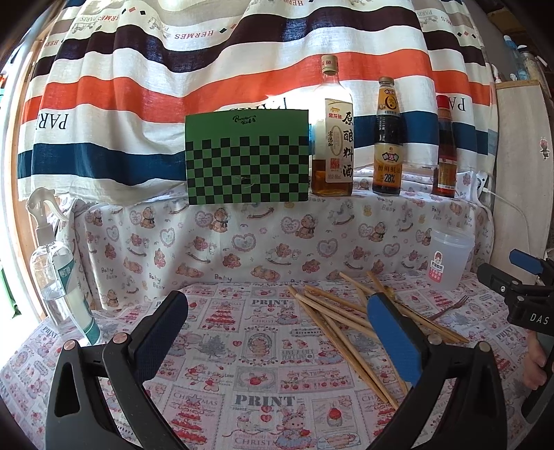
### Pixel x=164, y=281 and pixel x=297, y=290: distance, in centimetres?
23.4 cm.

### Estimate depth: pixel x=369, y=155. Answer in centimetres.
39.0 cm.

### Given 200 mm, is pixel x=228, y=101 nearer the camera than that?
No.

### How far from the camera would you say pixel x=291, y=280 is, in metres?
0.363 m.

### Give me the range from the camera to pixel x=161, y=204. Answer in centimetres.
31.4 cm.

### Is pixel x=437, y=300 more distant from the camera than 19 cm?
Yes.

